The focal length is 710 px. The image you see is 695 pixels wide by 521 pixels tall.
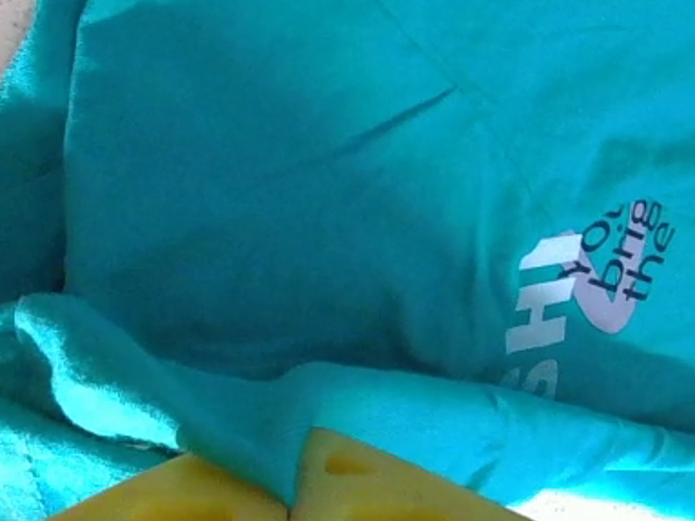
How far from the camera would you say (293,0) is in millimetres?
181

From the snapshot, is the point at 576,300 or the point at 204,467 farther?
the point at 576,300

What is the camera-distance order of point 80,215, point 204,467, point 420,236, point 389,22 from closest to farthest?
point 204,467
point 80,215
point 389,22
point 420,236

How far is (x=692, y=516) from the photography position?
14.58 inches

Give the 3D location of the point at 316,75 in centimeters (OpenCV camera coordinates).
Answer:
(-0.9, -5.1, 19.2)

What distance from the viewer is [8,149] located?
153 millimetres

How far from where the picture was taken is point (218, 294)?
0.198 m

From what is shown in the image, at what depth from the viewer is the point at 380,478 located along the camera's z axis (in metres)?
0.078

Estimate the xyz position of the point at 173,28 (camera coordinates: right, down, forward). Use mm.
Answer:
(-42, -56, 165)

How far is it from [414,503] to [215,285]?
0.131 m

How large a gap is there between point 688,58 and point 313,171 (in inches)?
6.18

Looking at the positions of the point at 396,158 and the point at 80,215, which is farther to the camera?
the point at 396,158

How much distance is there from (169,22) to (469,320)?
148 mm

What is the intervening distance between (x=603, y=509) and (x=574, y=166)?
18.4 cm

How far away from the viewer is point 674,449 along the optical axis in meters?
0.321

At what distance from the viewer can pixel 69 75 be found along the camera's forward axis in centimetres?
15.3

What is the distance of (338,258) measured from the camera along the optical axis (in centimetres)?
21.7

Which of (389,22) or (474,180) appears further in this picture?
(474,180)

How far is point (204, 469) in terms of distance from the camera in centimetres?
7.8

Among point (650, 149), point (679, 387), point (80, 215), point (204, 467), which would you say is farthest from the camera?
point (679, 387)

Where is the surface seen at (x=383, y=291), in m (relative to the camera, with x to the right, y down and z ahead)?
(0.011, 0.010, 0.230)

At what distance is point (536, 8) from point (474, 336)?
0.372 feet

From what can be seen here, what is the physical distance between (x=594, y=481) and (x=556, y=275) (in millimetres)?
106
